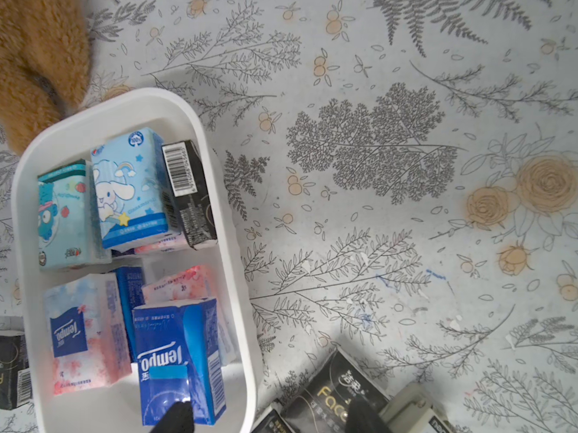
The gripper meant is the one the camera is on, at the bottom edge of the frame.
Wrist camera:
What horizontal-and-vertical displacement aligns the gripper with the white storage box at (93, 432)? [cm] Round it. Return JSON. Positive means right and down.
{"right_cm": -14, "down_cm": 13}
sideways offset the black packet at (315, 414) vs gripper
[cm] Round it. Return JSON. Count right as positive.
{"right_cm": 3}
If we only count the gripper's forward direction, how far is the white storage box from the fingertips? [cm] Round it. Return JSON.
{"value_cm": 8}
